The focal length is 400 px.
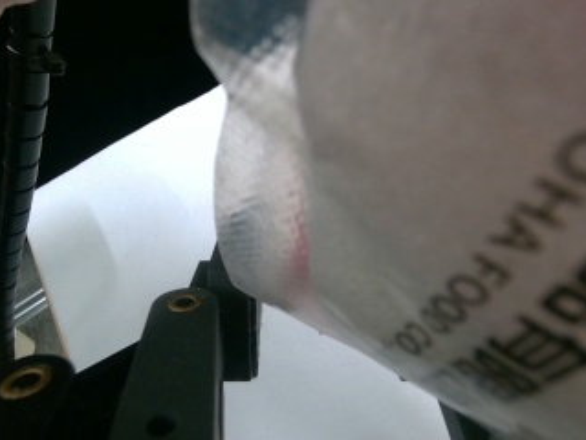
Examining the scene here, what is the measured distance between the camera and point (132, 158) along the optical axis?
368 millimetres

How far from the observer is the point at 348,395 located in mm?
205

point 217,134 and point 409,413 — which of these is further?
point 217,134

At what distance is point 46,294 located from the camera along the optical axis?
0.962ft

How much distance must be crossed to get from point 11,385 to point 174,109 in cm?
37.9

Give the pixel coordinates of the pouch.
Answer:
[480, 184]

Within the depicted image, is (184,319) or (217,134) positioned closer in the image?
(184,319)

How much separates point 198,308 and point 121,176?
1.039 ft

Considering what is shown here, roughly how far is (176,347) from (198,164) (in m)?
0.293

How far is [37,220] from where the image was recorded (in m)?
0.343

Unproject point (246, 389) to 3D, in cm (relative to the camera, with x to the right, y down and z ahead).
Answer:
(-2.6, 9.3, 21.8)

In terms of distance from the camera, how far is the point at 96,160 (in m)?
0.379

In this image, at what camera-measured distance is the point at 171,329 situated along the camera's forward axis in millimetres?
69

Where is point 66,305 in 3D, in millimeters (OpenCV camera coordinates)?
(-163, 61, 281)

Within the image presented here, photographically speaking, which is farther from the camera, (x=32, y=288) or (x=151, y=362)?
(x=32, y=288)

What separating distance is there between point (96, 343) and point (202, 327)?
226 mm

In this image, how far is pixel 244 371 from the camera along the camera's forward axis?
0.085 metres

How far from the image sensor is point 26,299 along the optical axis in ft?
3.637
